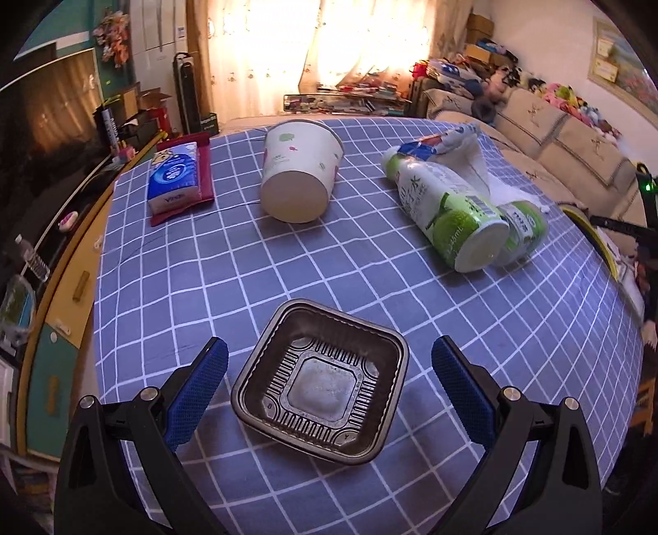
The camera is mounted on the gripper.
- Tell me the distance from the viewpoint to the green bottle near <446, 210>.
- 16.0 centimeters.
- Tell me the distance from the viewpoint to the smaller green jar near <524, 231>.
- 15.7 centimeters.
- Tell me the distance from the viewpoint to the tipped paper cup near <302, 171>.
- 16.5 centimeters.
- Tell me the distance from the viewpoint to the blue tissue pack near <175, 179>.
- 19.3 centimeters.
- Tell me the distance from the viewpoint to the dark square plastic tray near <323, 381>.
- 12.7 centimeters.
- Tell me the distance from the viewpoint to the blue checked tablecloth near <247, 288>.
- 16.1 centimeters.
- How much distance separates the camera from point <187, 174>?
- 19.8 centimeters.
